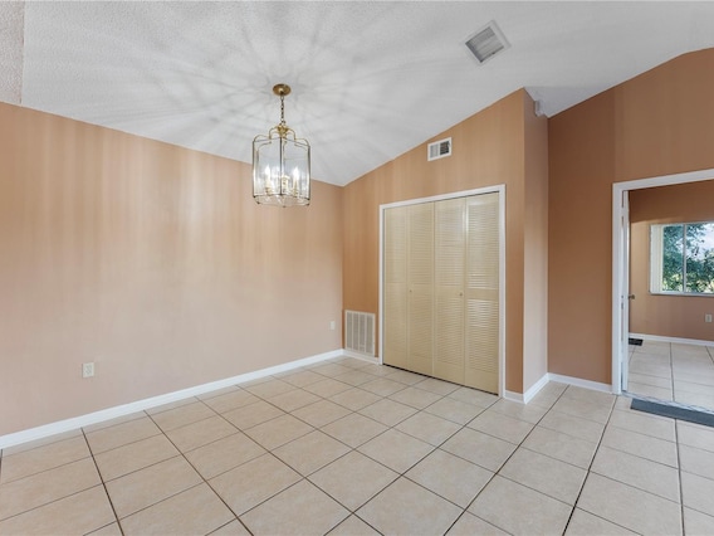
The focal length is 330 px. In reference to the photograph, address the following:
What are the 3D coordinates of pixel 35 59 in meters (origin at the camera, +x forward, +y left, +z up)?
(2.27, 2.05, 1.33)

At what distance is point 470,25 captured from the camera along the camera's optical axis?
2.31 metres

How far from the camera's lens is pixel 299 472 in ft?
7.34

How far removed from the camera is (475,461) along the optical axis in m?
2.27

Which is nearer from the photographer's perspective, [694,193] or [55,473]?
[55,473]

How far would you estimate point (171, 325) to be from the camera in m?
3.46

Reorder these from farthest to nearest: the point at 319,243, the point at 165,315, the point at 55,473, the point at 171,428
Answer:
1. the point at 319,243
2. the point at 165,315
3. the point at 171,428
4. the point at 55,473

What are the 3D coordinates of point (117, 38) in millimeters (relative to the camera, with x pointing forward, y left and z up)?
(2130, 1455, 1401)

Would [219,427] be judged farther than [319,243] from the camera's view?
No

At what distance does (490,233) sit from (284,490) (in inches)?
112

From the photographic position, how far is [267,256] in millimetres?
4169

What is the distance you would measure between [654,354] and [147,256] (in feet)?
21.7

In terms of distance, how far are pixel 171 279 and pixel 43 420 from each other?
1.43 m

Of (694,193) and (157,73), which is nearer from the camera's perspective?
(157,73)

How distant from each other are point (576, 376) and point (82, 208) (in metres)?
5.11

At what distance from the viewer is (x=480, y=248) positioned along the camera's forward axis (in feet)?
11.5

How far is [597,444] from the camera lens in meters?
2.42

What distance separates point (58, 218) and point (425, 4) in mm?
3227

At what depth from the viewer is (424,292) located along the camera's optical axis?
13.3ft

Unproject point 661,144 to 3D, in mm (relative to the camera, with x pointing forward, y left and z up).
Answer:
(3088, -2966, 1200)

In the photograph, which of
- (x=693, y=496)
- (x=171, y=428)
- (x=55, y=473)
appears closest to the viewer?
(x=693, y=496)

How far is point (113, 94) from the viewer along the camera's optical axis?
268 cm

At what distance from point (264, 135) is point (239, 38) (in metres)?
1.30
